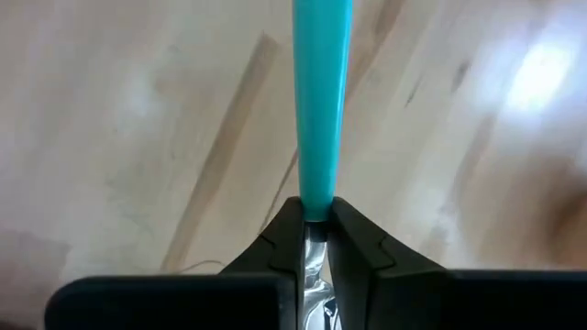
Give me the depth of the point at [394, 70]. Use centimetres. 18.1
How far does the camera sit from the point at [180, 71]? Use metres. 0.145
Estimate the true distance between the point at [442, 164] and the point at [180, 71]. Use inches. 6.9
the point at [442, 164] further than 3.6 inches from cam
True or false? true
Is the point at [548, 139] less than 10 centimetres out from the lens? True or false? false
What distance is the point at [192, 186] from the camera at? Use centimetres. 15.8
